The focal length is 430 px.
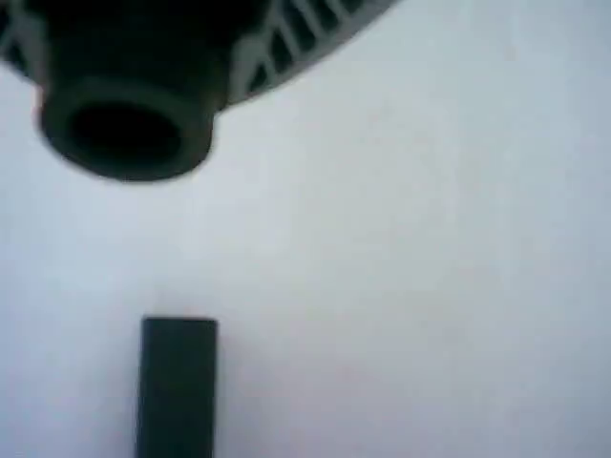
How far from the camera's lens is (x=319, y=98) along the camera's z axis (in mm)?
254

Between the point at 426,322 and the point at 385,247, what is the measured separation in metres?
0.050

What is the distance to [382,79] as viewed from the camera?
0.250m

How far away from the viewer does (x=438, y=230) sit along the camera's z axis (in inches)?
9.92

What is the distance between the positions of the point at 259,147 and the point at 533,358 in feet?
0.667

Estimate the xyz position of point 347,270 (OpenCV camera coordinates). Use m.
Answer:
(0.019, 0.025, 0.259)

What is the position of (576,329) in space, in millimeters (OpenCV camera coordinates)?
(149, 57, 247)

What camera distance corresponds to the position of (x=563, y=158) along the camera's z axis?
24.2 cm

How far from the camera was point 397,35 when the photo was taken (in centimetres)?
24.8

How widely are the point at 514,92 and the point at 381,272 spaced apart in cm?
12.6

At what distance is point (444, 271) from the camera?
253 mm

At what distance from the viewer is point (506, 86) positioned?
24.3 centimetres

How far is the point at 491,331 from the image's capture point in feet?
0.828

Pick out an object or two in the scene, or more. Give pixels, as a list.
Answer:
- sleeve (125, 129)

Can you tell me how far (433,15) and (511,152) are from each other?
0.292ft
